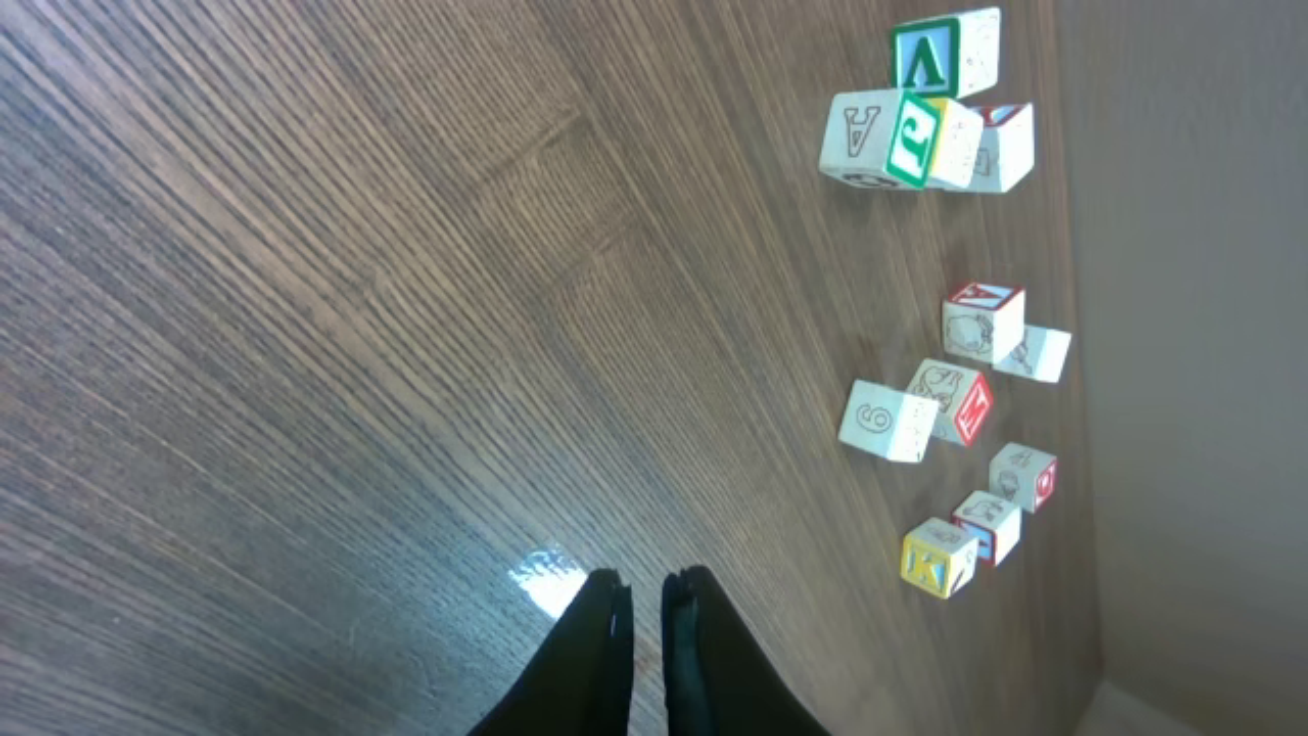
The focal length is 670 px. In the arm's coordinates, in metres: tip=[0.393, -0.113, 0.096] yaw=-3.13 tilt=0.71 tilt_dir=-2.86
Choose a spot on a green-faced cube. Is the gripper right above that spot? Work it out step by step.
Green-faced cube: at (947, 48)
Where the gripper would land: (391, 407)
Error right in the picture ≈ 0.211 m
Error up in the picture ≈ 0.109 m
Picture right, in the arm's axes = (cos(yaw), sin(yaw)) = (cos(-3.13), sin(-3.13)) = (-1.000, -0.012)
Picture up, in the arm's axes = (-sin(yaw), cos(yaw)) = (0.012, -1.000)
Move = error right · picture right + error up · picture up = 0.211 · (-1.000, -0.012) + 0.109 · (0.012, -1.000) = (-0.210, -0.112) m
New position = tip + move = (0.393, -0.113) + (-0.210, -0.112) = (0.183, -0.225) m
Distance to move = √((-0.210)² + (-0.112)²) = 0.238 m
Lined up (within 0.02 m)? 0.238 ≥ 0.02, so no
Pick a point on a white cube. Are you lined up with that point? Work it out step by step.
White cube: at (888, 420)
Where the gripper would land: (391, 407)
Error right in the picture ≈ 0.204 m
Error up in the picture ≈ -0.042 m
Picture right, in the arm's axes = (cos(yaw), sin(yaw)) = (cos(-3.13), sin(-3.13)) = (-1.000, -0.012)
Picture up, in the arm's axes = (-sin(yaw), cos(yaw)) = (0.012, -1.000)
Move = error right · picture right + error up · picture up = 0.204 · (-1.000, -0.012) + (-0.042) · (0.012, -1.000) = (-0.205, 0.040) m
New position = tip + move = (0.393, -0.113) + (-0.205, 0.040) = (0.188, -0.073) m
Distance to move = √((-0.205)² + 0.040²) = 0.209 m
Lined up (within 0.02 m)? 0.209 ≥ 0.02, so no
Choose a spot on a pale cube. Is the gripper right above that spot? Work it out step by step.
Pale cube: at (937, 565)
Where the gripper would land: (391, 407)
Error right in the picture ≈ 0.278 m
Error up in the picture ≈ -0.147 m
Picture right, in the arm's axes = (cos(yaw), sin(yaw)) = (cos(-3.13), sin(-3.13)) = (-1.000, -0.012)
Picture up, in the arm's axes = (-sin(yaw), cos(yaw)) = (0.012, -1.000)
Move = error right · picture right + error up · picture up = 0.278 · (-1.000, -0.012) + (-0.147) · (0.012, -1.000) = (-0.280, 0.144) m
New position = tip + move = (0.393, -0.113) + (-0.280, 0.144) = (0.113, 0.031) m
Distance to move = √((-0.280)² + 0.144²) = 0.315 m
Lined up (within 0.02 m)? 0.315 ≥ 0.02, so no
